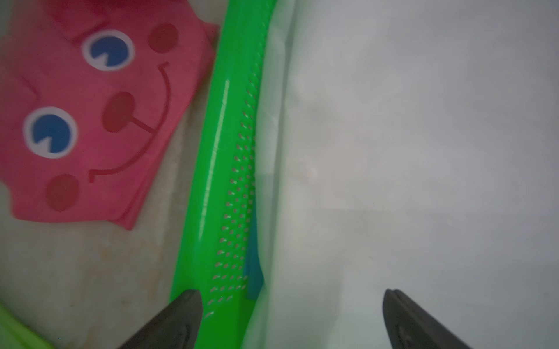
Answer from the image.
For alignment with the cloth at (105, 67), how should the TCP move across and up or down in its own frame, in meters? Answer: The sideways and vertical offset from the gripper's axis to the cloth at (105, 67) is 0.184 meters left and 0.097 meters up.
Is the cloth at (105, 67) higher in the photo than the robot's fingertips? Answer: Yes.
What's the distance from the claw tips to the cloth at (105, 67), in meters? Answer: The fingertips are 0.266 meters from the cloth at (105, 67).
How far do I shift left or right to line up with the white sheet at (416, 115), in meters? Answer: 0.119 meters right.
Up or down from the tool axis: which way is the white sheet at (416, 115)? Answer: In the gripper frame, the vertical direction toward the white sheet at (416, 115) is up.
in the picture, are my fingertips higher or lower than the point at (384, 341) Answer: The fingertips are higher in the picture.
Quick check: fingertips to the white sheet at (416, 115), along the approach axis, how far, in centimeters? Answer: Looks like 12.1 centimeters.
